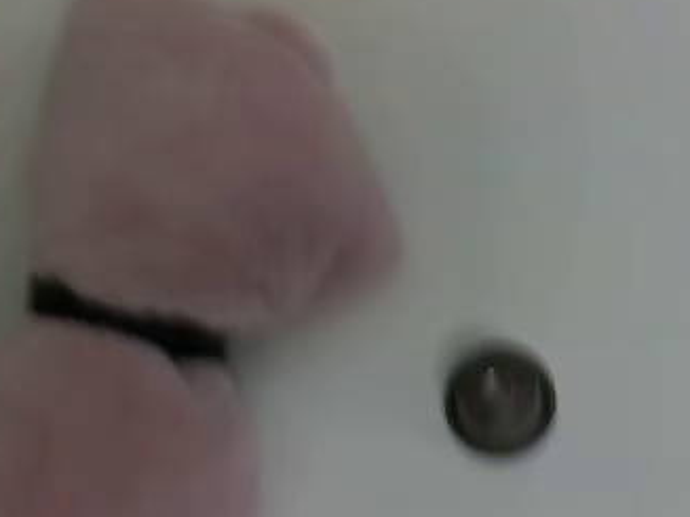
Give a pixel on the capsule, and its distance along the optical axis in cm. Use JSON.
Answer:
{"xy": [499, 401], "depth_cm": 39.8}

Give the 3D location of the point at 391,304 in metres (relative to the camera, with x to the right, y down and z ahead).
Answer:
(0.015, 0.015, 0.411)

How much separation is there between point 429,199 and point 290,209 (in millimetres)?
67

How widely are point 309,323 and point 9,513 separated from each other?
0.377ft

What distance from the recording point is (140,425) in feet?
1.13

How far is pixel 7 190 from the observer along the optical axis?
429 millimetres

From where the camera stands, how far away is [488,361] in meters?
0.40

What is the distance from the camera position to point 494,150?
42.1cm

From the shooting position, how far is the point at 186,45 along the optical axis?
0.36 m

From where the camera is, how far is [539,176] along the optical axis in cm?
41.8

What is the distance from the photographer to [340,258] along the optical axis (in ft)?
1.28

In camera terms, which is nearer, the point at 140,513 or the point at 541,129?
the point at 140,513

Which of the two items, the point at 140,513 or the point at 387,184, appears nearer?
the point at 140,513

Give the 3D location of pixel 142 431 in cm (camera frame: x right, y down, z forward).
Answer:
(-5.3, 4.6, 34.5)

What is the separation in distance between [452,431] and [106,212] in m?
0.12

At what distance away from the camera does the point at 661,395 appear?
0.40 metres

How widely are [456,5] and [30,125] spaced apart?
0.14m
